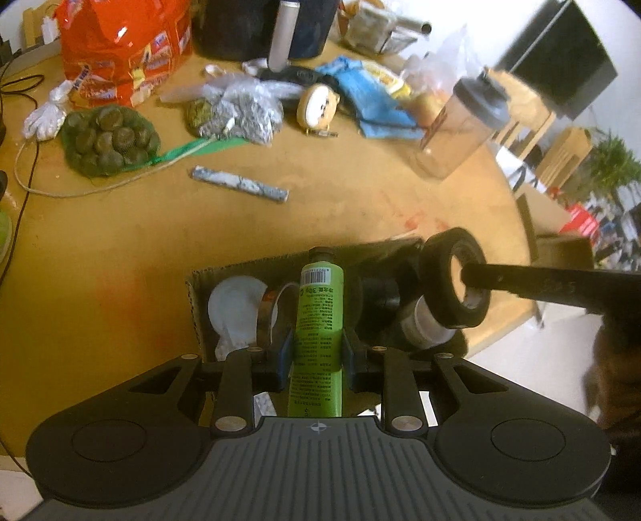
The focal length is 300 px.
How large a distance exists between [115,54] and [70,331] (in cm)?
30.4

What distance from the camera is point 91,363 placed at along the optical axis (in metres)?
0.20

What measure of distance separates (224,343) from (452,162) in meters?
0.38

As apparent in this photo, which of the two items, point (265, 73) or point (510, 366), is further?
point (510, 366)

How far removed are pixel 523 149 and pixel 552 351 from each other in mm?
1162

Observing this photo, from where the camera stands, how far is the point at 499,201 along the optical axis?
1.568 ft

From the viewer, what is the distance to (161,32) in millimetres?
248

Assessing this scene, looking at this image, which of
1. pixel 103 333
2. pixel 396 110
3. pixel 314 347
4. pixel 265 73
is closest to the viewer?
pixel 314 347

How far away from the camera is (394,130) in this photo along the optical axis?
434 mm

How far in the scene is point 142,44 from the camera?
0.23m

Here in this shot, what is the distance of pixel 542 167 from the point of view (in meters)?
0.85

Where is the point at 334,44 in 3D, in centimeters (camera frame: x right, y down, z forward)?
(3.9, -51.3, 54.6)

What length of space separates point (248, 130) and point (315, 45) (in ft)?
0.87

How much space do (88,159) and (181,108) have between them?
0.15 m

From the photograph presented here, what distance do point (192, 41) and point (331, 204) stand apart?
44.6 centimetres

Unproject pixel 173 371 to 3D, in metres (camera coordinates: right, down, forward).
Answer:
(-0.046, 0.033, 0.083)

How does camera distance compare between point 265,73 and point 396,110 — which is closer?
point 265,73

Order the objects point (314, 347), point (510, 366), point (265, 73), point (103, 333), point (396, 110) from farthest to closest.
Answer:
1. point (510, 366)
2. point (396, 110)
3. point (265, 73)
4. point (103, 333)
5. point (314, 347)

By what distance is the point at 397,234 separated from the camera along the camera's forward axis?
36.2cm

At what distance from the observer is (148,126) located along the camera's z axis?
0.940ft

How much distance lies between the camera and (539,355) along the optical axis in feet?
3.86

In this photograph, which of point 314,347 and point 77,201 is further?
point 77,201

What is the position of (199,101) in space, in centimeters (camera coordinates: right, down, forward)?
(-15.3, -21.5, 32.2)
